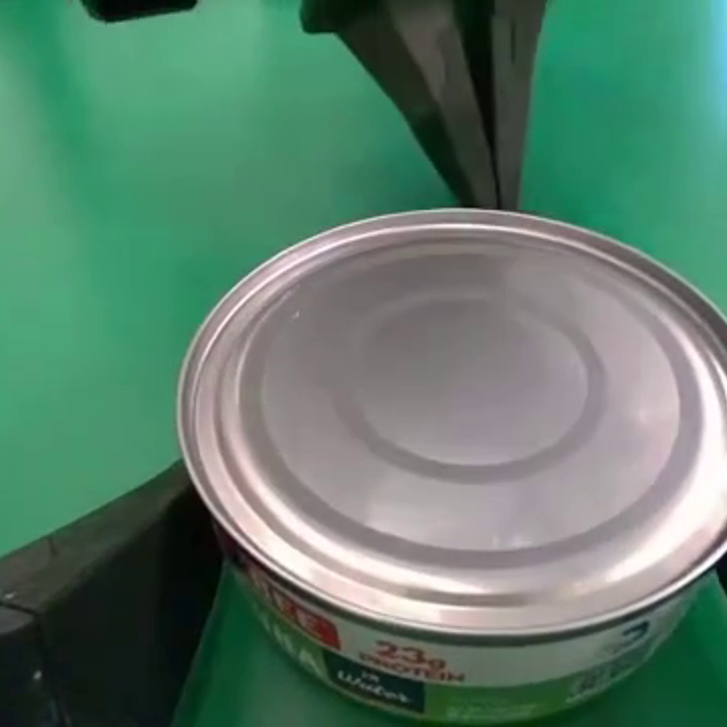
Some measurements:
Query: image from the wrist: is it up or down to get on the tin lid
Result: To be aimed dead at the tin lid, I should move in my camera view up.
